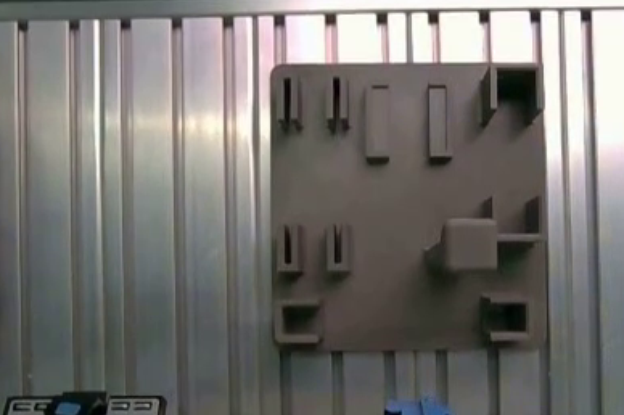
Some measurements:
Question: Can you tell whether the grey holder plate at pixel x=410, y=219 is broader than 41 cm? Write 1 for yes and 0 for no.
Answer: 0

